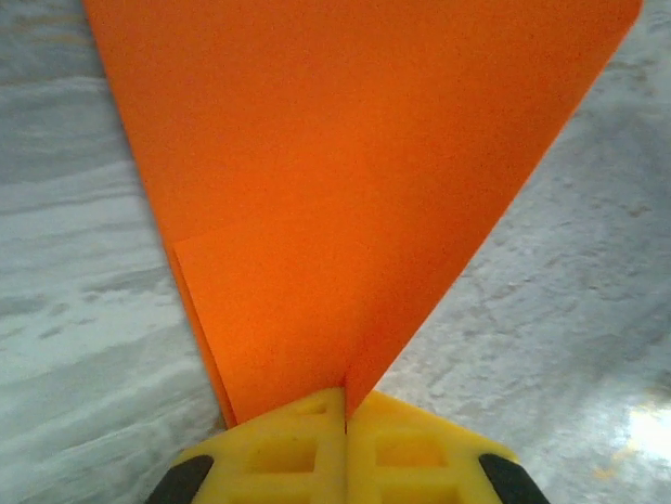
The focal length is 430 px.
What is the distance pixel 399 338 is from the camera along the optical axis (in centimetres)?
9.9

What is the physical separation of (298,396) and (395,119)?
6.8 centimetres

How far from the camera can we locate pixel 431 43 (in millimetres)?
110

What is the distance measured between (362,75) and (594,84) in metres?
0.089

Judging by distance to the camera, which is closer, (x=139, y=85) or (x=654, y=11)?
(x=139, y=85)

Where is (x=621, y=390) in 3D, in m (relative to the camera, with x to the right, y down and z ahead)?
(0.097, 0.047, 0.142)

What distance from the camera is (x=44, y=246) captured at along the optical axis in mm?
73

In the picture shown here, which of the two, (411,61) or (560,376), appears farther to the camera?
(560,376)

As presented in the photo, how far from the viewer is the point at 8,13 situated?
72 millimetres

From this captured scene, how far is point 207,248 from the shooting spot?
8.5 cm

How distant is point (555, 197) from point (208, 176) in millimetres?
103

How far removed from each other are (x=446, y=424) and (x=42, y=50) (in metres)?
0.095

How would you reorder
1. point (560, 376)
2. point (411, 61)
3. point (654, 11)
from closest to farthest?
point (411, 61) → point (560, 376) → point (654, 11)

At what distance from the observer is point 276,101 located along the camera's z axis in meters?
0.092

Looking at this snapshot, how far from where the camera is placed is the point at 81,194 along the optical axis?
7.6 centimetres

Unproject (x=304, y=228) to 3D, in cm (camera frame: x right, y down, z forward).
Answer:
(-0.7, -0.5, 9.3)

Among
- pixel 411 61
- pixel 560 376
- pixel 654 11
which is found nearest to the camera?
pixel 411 61

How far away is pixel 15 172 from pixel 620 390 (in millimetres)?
176

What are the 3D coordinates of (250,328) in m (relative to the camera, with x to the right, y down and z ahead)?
(-0.017, 0.016, 0.087)

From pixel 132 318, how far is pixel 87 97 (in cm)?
4.1

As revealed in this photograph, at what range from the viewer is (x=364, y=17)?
102 millimetres

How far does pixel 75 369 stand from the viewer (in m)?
0.074
